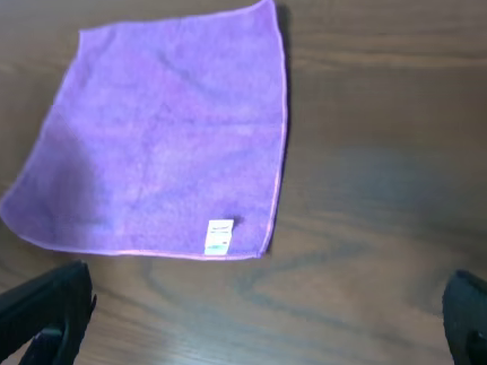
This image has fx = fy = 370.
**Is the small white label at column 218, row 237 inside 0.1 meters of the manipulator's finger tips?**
No

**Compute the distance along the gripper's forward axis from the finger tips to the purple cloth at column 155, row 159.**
Around 0.270 meters to go.

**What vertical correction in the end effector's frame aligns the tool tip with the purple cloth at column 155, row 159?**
The gripper should go 0.083 meters down.

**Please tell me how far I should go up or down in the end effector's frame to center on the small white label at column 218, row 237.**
Shift 0.124 meters down.

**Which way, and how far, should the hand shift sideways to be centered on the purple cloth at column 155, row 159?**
Approximately 0.116 meters to the left.

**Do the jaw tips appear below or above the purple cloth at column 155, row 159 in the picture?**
The jaw tips appear below the purple cloth at column 155, row 159 in the picture.

